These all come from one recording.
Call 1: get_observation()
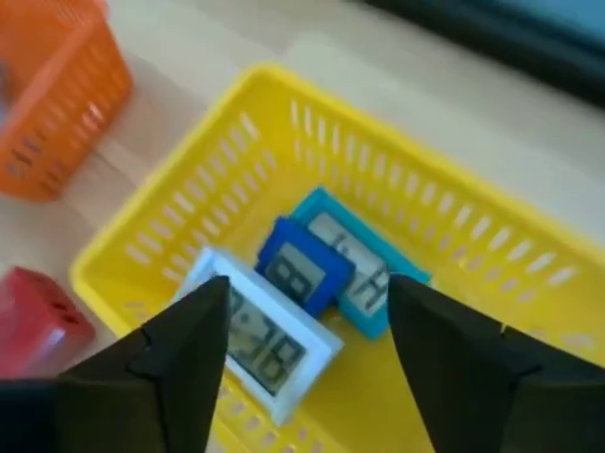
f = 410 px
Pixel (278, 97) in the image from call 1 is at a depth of 16.5 centimetres.
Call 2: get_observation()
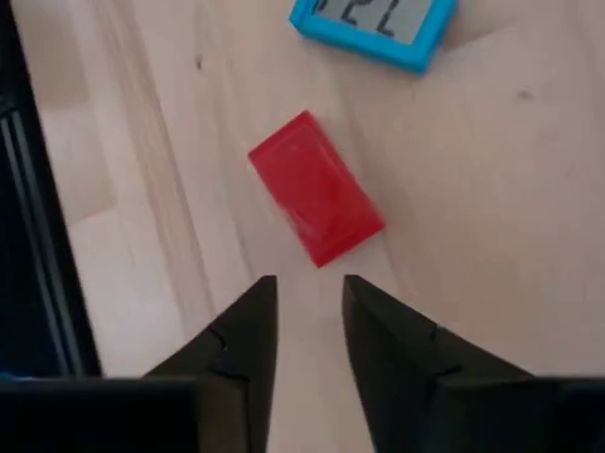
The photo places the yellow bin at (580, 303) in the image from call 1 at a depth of 13.5 centimetres.
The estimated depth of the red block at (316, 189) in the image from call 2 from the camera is 17.7 centimetres.
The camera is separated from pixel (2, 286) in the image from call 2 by 26.6 centimetres.
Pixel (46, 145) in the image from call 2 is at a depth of 25.2 centimetres.
